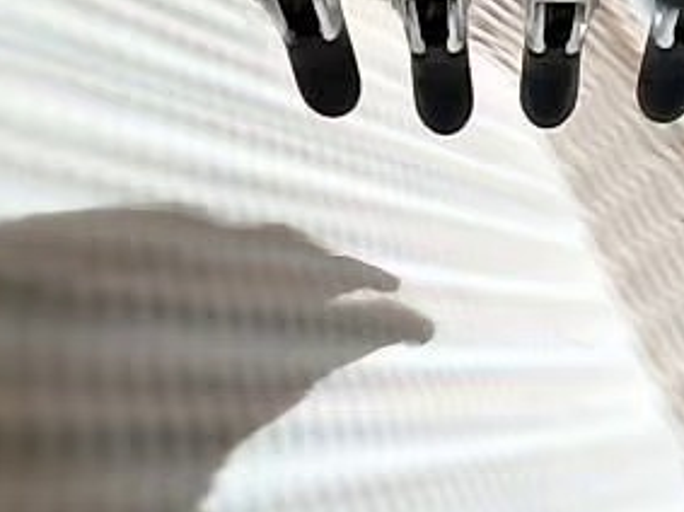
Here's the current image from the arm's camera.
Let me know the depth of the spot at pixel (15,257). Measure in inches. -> Approximately 6.4 in.
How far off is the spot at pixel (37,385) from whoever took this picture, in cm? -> Approximately 15.3 cm.
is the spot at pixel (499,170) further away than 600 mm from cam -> No.
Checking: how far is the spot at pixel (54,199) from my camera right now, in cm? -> Approximately 17.4 cm.
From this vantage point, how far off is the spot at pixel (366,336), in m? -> Approximately 0.211 m.
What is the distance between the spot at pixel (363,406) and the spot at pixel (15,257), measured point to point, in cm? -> Approximately 8.8 cm.
